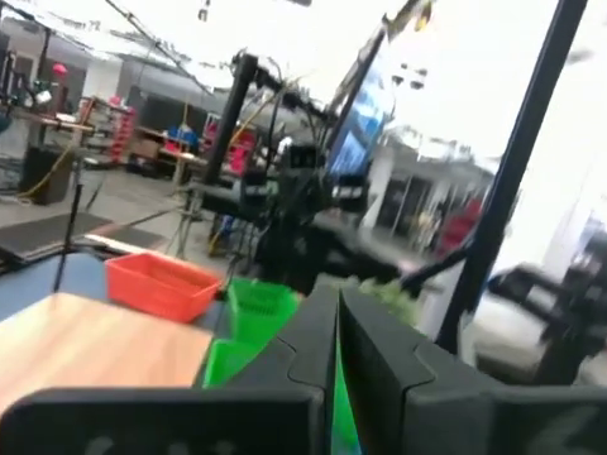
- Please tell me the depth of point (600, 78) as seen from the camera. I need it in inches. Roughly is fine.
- From the viewpoint of this photo, point (600, 78) is 121 inches away.
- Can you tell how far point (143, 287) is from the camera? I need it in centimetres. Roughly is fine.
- The range from the camera to point (143, 287) is 56 centimetres.
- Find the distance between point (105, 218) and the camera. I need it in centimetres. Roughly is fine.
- The range from the camera to point (105, 218) is 299 centimetres.
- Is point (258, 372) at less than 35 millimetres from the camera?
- no
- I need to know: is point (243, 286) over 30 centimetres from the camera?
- yes
